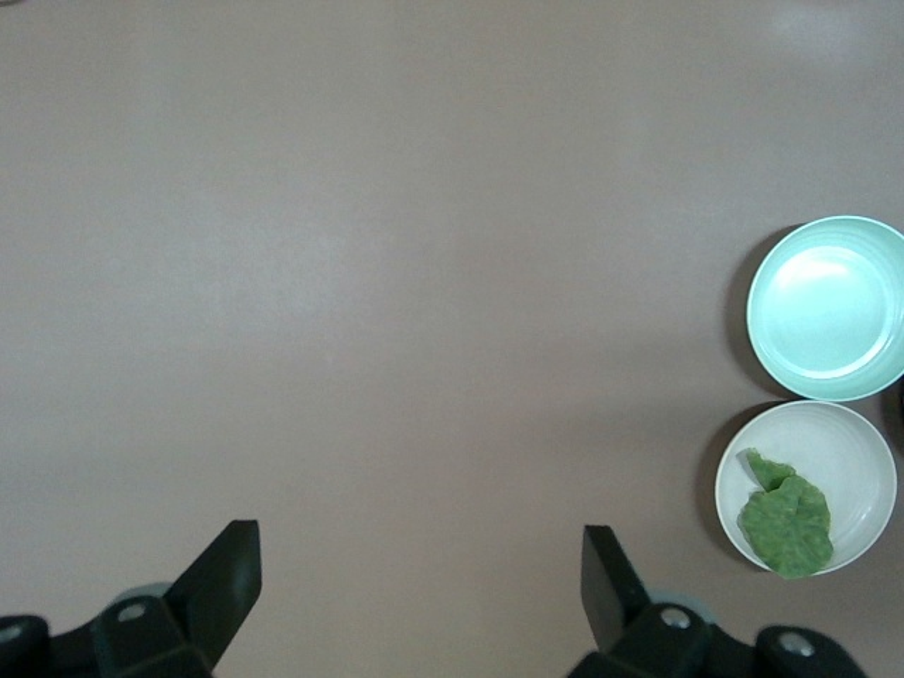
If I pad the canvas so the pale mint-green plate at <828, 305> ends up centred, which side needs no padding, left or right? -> Left.
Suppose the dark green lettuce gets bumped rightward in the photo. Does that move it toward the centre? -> No.
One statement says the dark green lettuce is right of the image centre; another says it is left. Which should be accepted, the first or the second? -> The first.
